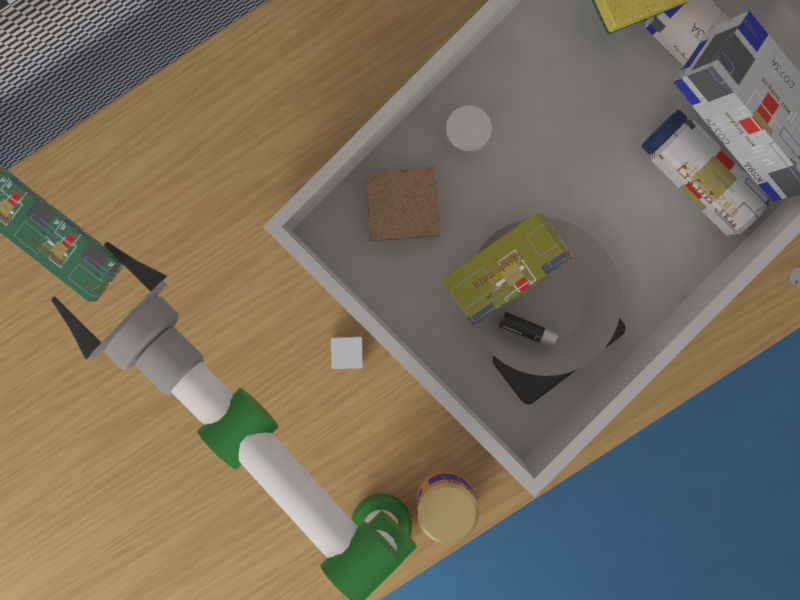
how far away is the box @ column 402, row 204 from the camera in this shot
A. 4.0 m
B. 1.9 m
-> B
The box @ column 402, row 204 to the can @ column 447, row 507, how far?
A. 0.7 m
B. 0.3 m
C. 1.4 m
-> B
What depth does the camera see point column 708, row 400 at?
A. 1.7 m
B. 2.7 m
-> B
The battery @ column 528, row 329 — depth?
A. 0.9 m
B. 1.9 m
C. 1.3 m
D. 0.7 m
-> B
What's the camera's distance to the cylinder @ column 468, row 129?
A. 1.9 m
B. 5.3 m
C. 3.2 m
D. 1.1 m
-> A
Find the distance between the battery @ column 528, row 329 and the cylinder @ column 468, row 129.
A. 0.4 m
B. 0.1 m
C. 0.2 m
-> C
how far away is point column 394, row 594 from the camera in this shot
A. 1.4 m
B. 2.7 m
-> B
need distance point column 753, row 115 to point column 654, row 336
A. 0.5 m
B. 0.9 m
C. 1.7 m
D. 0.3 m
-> D
